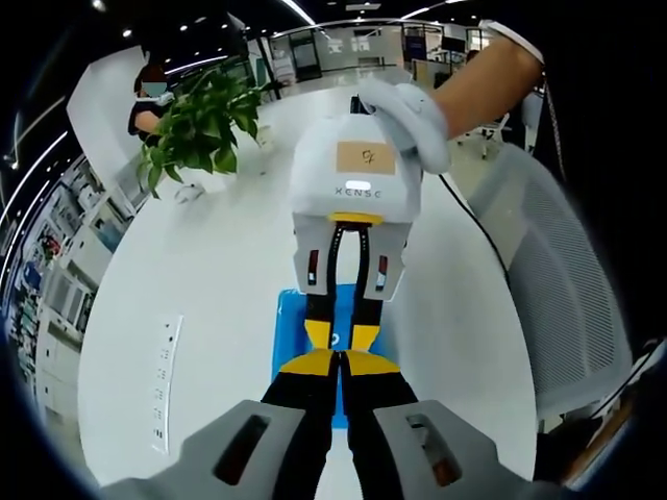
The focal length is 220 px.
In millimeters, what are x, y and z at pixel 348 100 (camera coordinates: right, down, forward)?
(57, -797, 972)

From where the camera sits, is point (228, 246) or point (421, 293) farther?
point (228, 246)

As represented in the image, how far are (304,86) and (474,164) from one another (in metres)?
4.163

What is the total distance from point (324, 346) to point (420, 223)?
0.954 feet

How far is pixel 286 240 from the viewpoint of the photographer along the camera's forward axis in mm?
403

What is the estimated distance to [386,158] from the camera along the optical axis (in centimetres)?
8.6

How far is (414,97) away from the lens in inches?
3.14

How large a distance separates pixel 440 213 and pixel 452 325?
21.7 cm

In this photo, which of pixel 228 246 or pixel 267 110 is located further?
pixel 267 110

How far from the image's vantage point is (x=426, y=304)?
28.4 cm

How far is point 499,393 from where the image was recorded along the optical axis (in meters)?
0.181

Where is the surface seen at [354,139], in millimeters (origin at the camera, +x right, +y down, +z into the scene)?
(7, -49, 88)

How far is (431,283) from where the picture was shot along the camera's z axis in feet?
0.988

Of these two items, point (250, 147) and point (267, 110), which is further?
point (267, 110)

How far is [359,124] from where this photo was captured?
9.0 cm

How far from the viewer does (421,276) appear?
312 millimetres

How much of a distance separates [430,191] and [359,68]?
578.7cm

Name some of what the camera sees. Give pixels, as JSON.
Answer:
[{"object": "grey mesh chair", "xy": [542, 261]}]
